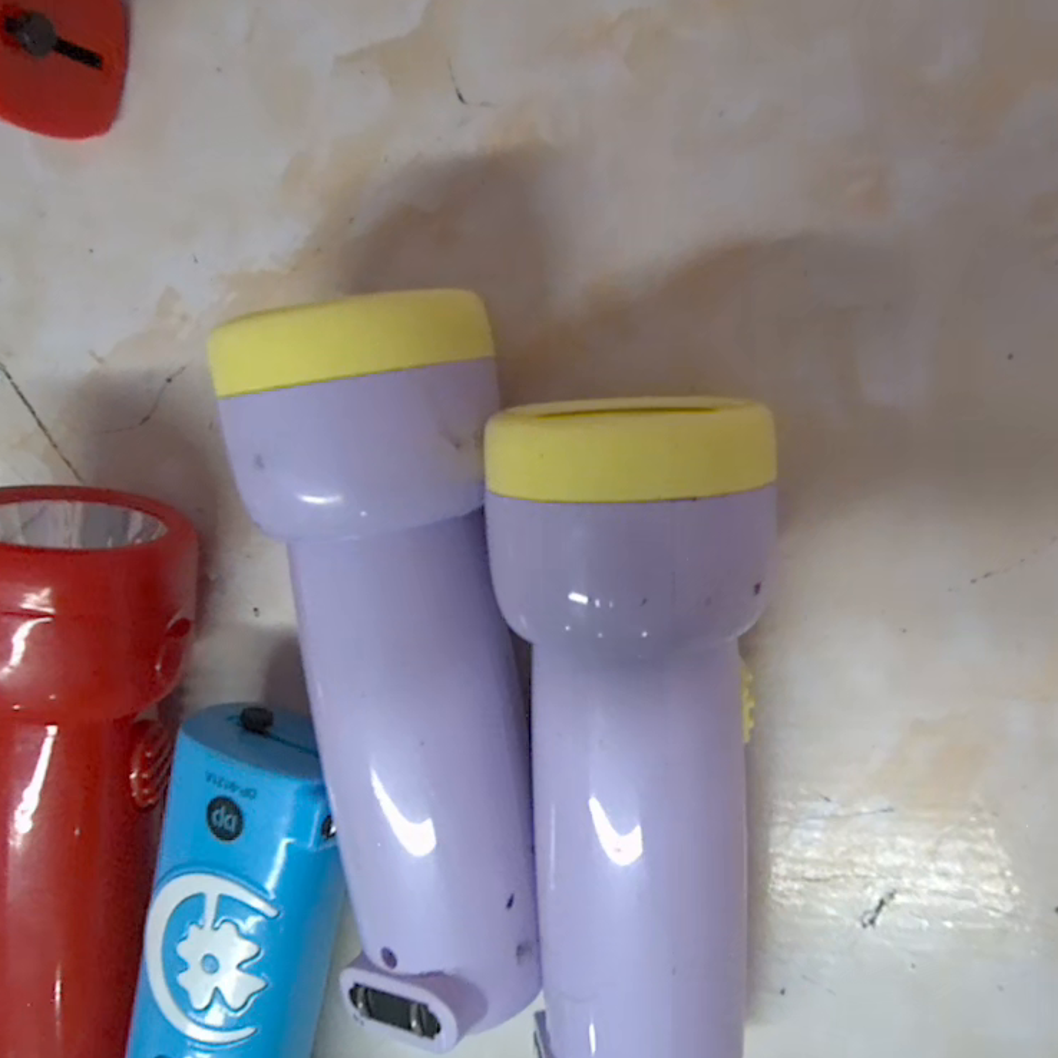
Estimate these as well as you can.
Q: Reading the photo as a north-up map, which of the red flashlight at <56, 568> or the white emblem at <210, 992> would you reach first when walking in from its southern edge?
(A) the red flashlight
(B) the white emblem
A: (B)
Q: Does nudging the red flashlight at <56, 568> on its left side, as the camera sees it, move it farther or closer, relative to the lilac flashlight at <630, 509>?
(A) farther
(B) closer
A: (B)
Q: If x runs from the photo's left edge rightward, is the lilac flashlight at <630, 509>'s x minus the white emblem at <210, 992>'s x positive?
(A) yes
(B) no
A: (A)
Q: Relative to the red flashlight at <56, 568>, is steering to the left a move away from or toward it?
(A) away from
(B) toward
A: (B)
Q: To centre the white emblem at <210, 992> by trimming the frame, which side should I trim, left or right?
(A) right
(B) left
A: (A)
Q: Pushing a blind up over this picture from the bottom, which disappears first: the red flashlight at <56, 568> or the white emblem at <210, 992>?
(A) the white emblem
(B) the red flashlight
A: (A)
